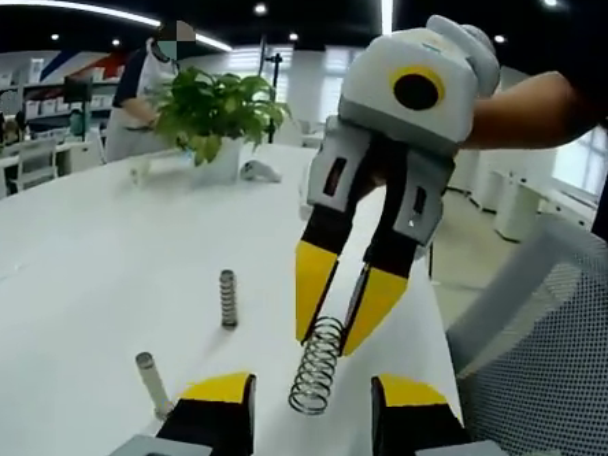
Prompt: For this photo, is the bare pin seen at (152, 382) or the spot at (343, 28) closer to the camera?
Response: The bare pin seen at (152, 382)

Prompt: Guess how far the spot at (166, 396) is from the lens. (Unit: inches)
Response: About 6.0 inches

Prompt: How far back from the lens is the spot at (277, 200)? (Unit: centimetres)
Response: About 65.0 centimetres

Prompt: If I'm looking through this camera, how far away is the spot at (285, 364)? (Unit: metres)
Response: About 0.219 metres

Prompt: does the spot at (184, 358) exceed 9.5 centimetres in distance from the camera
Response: Yes

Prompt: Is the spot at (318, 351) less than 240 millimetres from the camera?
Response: Yes

